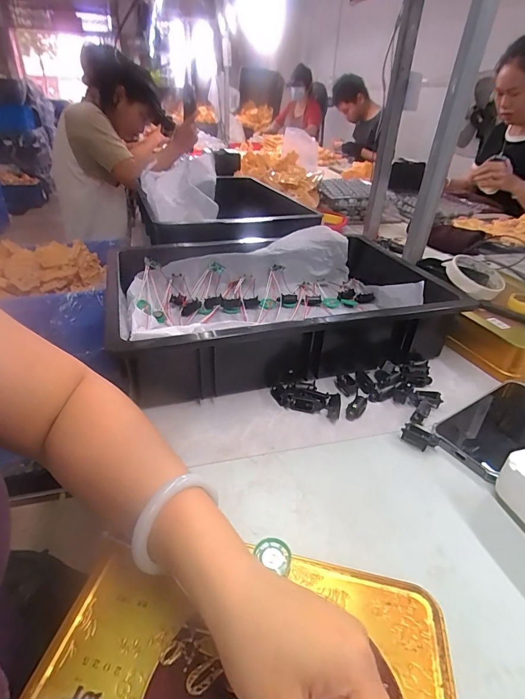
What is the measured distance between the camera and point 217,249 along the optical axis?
660 millimetres

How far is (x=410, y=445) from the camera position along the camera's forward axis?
403 millimetres

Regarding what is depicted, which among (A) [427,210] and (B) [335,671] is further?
(A) [427,210]

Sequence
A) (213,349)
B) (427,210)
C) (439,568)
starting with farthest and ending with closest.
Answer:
(427,210) > (213,349) > (439,568)

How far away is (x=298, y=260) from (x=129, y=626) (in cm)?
58.4

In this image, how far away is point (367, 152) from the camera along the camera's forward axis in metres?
2.36

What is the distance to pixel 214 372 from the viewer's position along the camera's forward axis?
0.42 meters

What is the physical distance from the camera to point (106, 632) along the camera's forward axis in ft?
0.80

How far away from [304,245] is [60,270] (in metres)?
0.68

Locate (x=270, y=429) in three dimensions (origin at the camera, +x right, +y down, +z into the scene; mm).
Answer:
(9, 86, 418)

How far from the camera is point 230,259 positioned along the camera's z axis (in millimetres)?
646

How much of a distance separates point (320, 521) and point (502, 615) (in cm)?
13.7

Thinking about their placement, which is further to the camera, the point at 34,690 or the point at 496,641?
the point at 496,641

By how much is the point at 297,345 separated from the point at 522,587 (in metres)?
0.33

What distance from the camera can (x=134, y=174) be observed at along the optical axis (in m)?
1.22

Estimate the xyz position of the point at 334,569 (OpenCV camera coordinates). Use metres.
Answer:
(0.052, 0.160, 0.282)

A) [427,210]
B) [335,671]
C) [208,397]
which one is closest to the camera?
[335,671]

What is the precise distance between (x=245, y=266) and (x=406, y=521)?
1.505ft

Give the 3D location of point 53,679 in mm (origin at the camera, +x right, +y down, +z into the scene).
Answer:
(-119, 188, 222)

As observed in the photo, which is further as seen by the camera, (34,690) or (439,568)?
(439,568)

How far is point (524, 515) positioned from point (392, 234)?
0.94m

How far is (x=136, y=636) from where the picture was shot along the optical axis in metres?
0.24

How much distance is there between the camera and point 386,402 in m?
0.46
